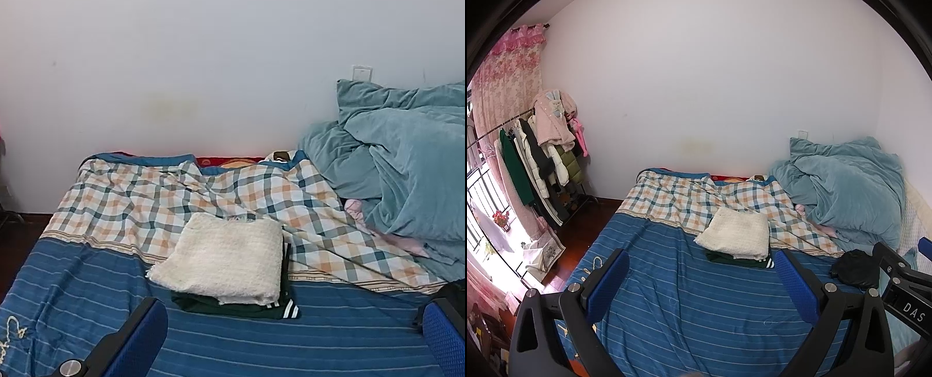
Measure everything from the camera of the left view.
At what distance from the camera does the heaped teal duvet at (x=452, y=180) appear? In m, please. about 0.92 meters
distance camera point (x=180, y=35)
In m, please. about 1.29 meters
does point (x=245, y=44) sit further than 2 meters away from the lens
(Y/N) N
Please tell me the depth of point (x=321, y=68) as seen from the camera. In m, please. about 1.33 meters
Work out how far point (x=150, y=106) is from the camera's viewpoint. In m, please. about 1.50 meters
